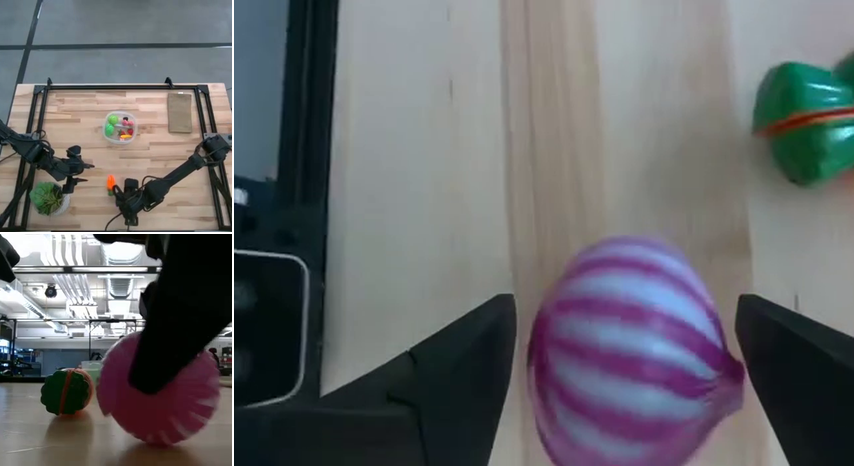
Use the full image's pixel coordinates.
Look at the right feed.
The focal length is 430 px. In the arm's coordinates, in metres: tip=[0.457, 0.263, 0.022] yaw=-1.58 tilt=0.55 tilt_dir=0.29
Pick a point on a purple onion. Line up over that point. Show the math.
Purple onion: pixel (628, 360)
Going straight down, the gripper lands at: (638, 315)
Error right in the image ≈ -0.001 m
Error up in the image ≈ -0.009 m
Image right, in the arm's axes = (cos(yaw), sin(yaw)) = (cos(-1.58), sin(-1.58)) = (-0.009, -1.000)
Image up, in the arm's axes = (-sin(yaw), cos(yaw)) = (1.000, -0.009)
Move = error right · image right + error up · image up = -0.001 · (-0.009, -1.000) + (-0.009) · (1.000, -0.009) = (-0.009, 0.001) m
Target = tip + move = (0.457, 0.263) + (-0.009, 0.001) = (0.448, 0.264) m
Distance to move = √((-0.009)² + 0.001²) = 0.009 m
Lined up before the move (within 0.02 m)? 0.009 < 0.02, so yes
